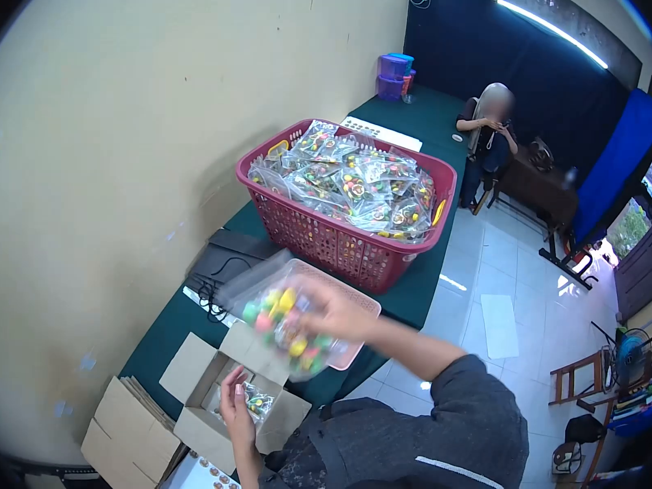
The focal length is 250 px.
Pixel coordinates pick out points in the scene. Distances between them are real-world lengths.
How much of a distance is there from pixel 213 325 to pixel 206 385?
8.54 inches

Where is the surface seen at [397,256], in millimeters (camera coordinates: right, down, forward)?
(175, 29, 599)

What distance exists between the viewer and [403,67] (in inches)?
63.48

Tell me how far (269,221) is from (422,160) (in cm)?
53.8

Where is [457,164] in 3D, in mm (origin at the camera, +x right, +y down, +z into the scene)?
(794, -485, 1310)

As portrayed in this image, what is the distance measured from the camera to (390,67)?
1.592m

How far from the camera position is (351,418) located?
29.8cm

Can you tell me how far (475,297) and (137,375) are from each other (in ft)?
6.995

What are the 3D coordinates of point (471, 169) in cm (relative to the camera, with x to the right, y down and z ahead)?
(131.7, -68.0, 191.0)

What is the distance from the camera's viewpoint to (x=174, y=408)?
1.838 feet

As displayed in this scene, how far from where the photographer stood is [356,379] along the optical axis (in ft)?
2.176

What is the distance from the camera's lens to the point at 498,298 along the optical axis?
5.388 ft

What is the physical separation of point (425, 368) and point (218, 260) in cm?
74.4

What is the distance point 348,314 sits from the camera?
1.060 feet

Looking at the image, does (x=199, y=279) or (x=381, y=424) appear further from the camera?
(x=199, y=279)

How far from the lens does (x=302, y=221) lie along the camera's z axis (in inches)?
24.54

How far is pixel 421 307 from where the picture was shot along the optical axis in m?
0.734

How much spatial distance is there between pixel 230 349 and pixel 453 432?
0.574 meters

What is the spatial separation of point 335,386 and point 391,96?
2072 mm
